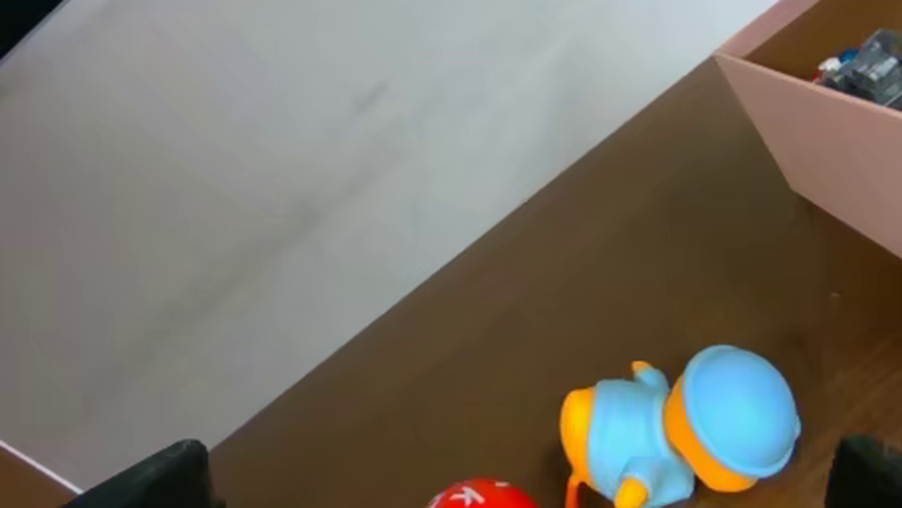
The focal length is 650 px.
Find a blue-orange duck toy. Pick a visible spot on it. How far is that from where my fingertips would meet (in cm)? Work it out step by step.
Where the fingertips would meet: at (522, 471), depth ≈ 9.5 cm
Blue-orange duck toy: at (653, 437), depth ≈ 27.6 cm
Forward = object depth − fingertip depth = 27.6 − 9.5 = 18.1 cm
Right of the fingertips ≈ 5.4 cm
Down from the fingertips ≈ 4.9 cm
Total distance = √(forward² + right² + down²) = √(18.1² + 5.4² + 4.9²) = 19.5 cm
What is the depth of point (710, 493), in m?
0.278
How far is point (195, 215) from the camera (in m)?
0.593
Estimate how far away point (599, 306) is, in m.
0.433
